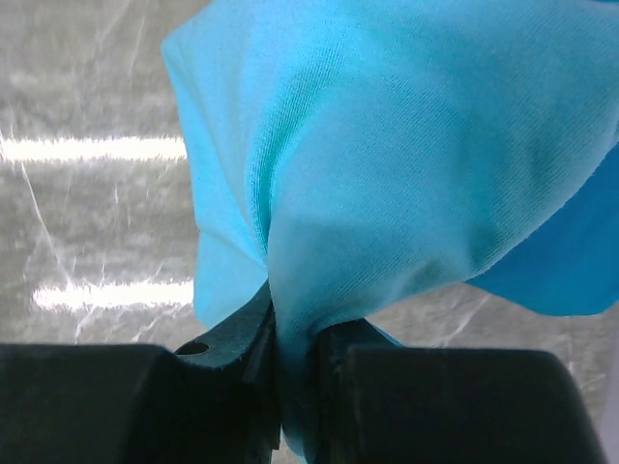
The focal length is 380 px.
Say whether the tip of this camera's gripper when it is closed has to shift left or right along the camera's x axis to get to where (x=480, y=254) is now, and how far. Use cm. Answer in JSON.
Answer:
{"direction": "right", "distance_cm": 4.9}

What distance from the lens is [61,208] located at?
30.6 centimetres

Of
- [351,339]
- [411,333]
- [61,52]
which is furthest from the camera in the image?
[411,333]

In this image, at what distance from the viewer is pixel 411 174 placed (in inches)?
3.70

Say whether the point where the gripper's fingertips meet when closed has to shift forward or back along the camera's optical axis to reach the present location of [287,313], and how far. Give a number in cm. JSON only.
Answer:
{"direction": "back", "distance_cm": 5.1}

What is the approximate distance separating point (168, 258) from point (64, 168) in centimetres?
10.7

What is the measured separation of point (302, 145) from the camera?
0.323 ft

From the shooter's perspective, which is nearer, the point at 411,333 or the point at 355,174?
the point at 355,174

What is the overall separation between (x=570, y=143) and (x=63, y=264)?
0.36 metres

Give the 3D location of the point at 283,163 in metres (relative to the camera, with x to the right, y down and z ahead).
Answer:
(-0.009, -0.018, 0.101)

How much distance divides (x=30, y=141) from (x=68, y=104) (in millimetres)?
42

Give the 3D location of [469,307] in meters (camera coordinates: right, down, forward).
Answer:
(0.143, 0.073, 0.358)

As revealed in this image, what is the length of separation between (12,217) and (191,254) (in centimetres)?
14.4

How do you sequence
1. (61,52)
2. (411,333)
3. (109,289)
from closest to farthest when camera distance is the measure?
(61,52) → (109,289) → (411,333)

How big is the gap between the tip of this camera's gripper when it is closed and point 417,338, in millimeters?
248

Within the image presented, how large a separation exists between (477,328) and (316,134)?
329 millimetres

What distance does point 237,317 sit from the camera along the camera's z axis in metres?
0.10

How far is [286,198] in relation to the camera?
100 mm

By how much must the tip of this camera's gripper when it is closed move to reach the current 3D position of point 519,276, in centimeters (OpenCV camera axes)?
(14.9, 1.5, 11.9)

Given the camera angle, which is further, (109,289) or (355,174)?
(109,289)

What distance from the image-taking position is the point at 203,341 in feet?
0.26

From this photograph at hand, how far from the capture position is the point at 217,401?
5.1 centimetres

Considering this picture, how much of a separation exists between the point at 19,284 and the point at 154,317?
113 mm

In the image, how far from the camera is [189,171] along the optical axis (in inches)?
12.12

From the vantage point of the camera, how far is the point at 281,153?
0.10 meters

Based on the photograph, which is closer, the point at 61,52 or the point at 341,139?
the point at 341,139

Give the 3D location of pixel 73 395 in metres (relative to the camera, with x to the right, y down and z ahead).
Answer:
(-0.020, 0.014, 0.031)
